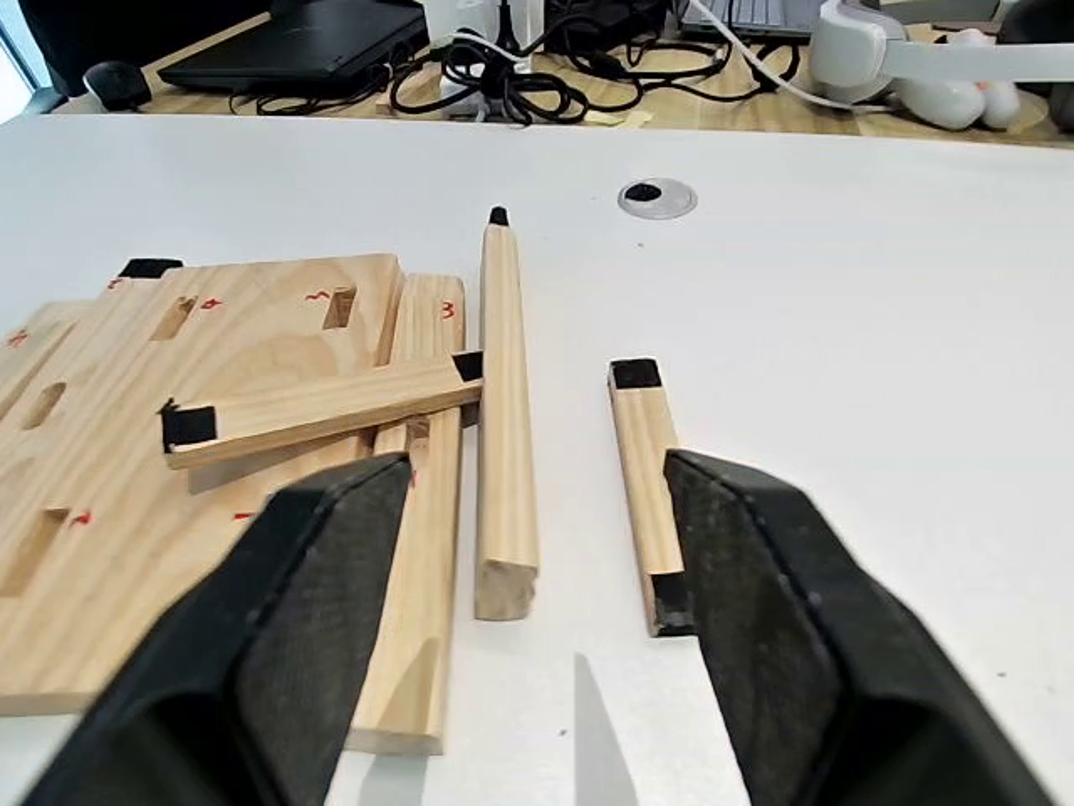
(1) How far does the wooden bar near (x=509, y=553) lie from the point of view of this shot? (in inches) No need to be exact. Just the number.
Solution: 7
